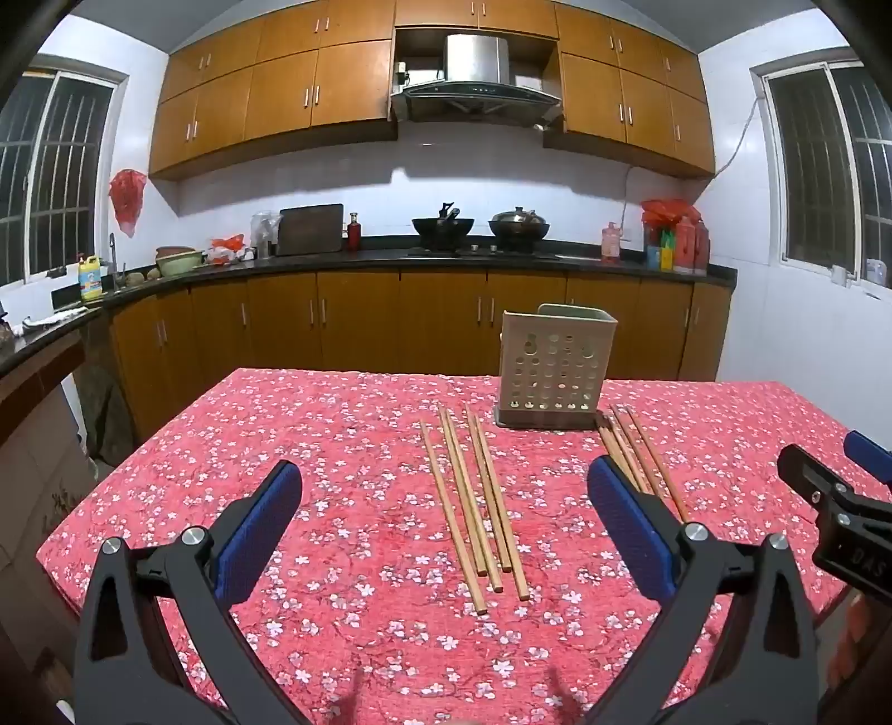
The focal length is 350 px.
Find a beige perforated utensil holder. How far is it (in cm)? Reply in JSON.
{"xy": [556, 353], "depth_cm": 37.5}
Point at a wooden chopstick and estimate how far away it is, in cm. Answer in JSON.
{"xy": [435, 467], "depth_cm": 33.1}
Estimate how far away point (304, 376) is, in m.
0.535
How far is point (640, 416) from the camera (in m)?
0.432
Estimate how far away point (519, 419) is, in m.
0.411
